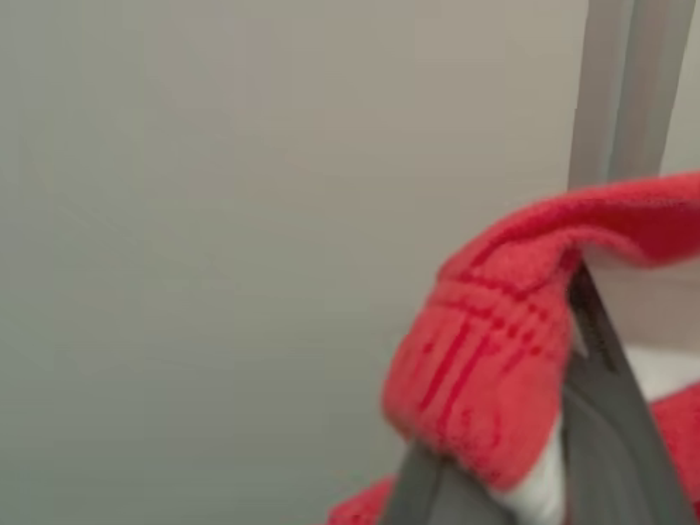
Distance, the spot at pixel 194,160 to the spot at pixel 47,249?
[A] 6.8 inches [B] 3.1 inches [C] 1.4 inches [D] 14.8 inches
B

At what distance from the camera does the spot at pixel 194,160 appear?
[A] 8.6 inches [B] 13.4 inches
B

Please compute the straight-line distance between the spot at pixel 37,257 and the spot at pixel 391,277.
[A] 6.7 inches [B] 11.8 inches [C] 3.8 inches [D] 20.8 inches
A

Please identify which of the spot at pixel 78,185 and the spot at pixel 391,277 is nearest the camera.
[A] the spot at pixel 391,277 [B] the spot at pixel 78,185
B

